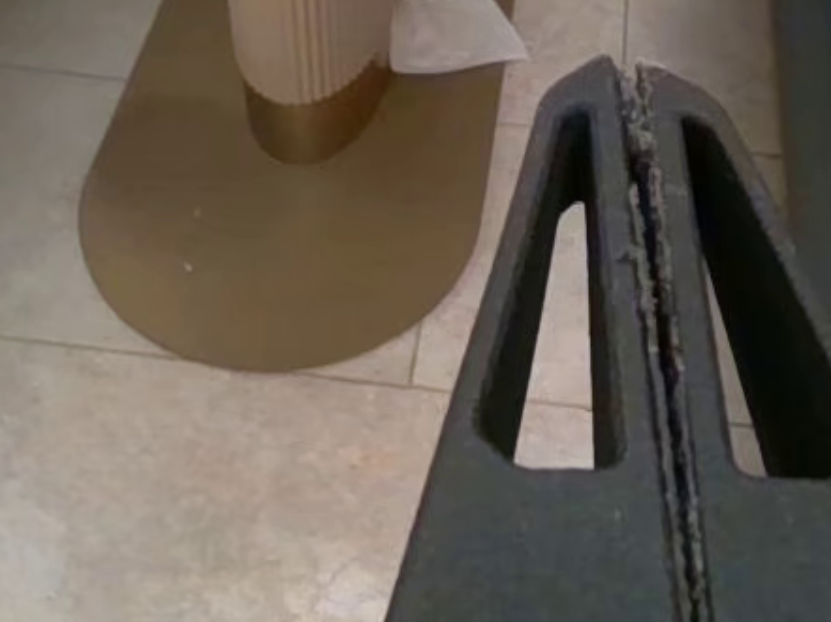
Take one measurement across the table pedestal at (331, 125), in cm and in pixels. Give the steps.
Real span ≈ 37.9 cm
Edge pixels: (125, 93), (489, 151)
Apparent span = sqrt((489 - 125)^2 + (151 - 93)^2) = 369 px
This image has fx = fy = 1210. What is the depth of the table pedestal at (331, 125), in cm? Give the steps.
Distance = focal length * real span / apparent span = 1210 * 37.9 / 369 = 124.3 cm
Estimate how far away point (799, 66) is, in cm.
98.3
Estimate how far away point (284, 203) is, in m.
1.151
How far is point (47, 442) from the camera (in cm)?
99.0
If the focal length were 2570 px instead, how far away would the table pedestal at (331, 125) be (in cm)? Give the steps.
Distance = focal length * real span / apparent span = 2570 * 37.9 / 369 = 264.0 cm
